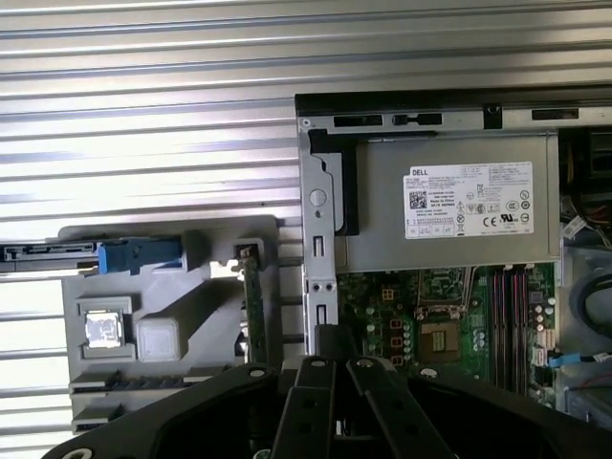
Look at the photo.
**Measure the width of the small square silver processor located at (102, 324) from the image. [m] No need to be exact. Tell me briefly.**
Around 0.04 metres across.

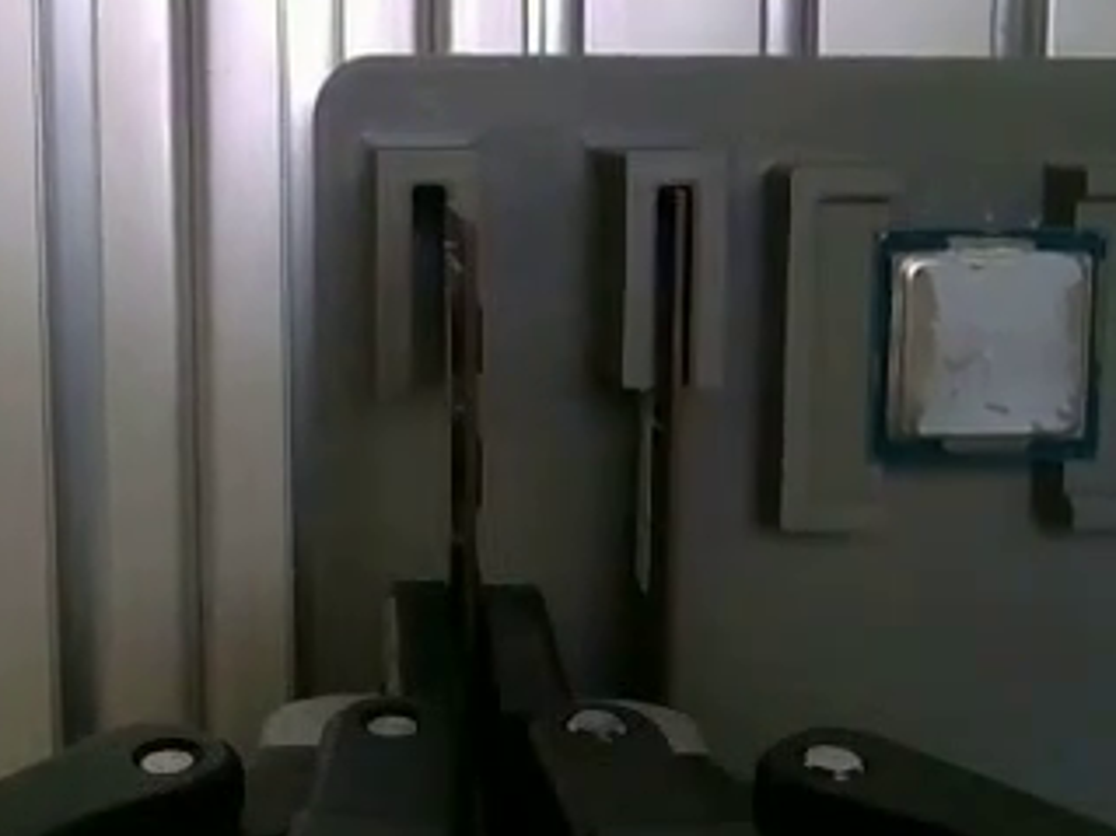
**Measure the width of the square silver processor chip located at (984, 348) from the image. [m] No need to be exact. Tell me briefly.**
Around 0.03 metres across.

